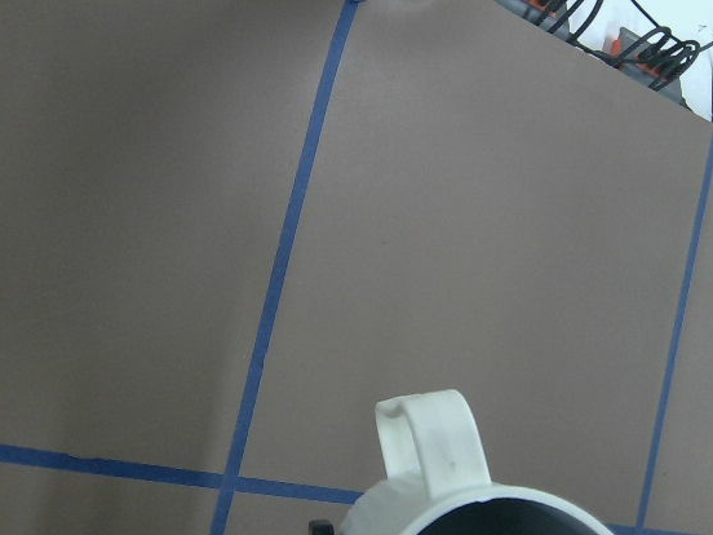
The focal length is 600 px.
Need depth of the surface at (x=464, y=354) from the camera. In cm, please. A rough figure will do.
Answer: It's roughly 48 centimeters from the lens.
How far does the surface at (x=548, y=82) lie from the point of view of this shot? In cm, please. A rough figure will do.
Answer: 51 centimeters or so.
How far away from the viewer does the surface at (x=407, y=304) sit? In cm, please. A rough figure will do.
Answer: Somewhere near 45 centimeters.
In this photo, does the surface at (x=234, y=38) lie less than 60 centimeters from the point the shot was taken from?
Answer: Yep.
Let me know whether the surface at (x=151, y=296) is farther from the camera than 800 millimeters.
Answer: Nope.
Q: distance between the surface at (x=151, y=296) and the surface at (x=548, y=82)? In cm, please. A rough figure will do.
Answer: About 37 centimeters, straight-line.
